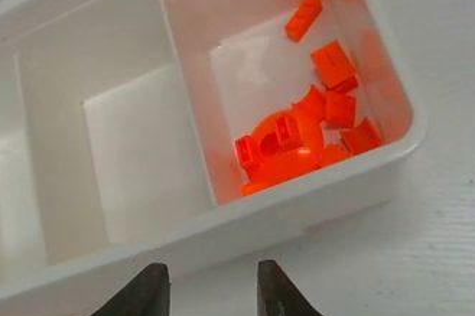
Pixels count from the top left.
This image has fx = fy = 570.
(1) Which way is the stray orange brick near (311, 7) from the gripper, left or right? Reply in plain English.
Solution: It's right for the stray orange brick near (311, 7).
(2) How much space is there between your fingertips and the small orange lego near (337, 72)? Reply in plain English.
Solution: The gap is 17.3 centimetres.
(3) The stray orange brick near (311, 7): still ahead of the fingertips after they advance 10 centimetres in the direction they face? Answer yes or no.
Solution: yes
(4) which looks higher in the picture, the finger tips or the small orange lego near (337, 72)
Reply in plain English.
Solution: The small orange lego near (337, 72) is higher in the picture.
